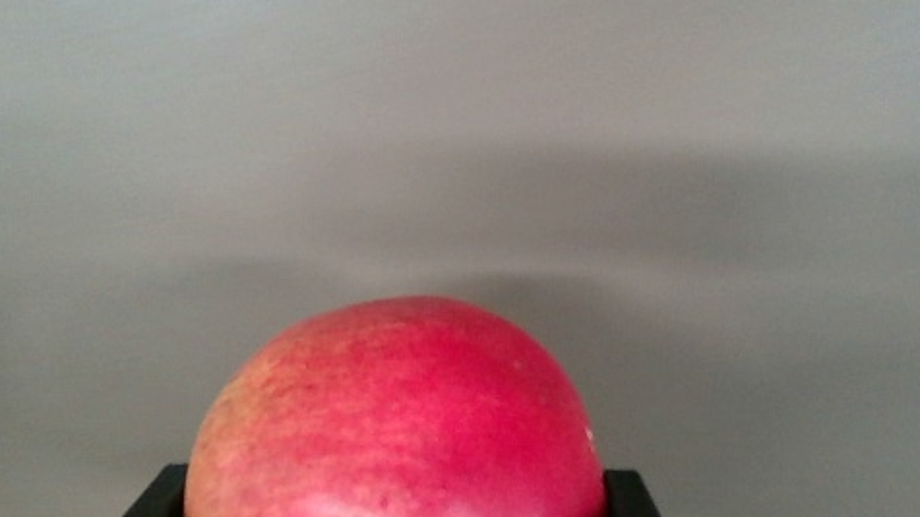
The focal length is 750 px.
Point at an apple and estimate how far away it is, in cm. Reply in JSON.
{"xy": [396, 477], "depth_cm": 11.8}
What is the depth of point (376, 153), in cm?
22.4
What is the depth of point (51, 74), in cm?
22.1
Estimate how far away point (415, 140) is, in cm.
22.3
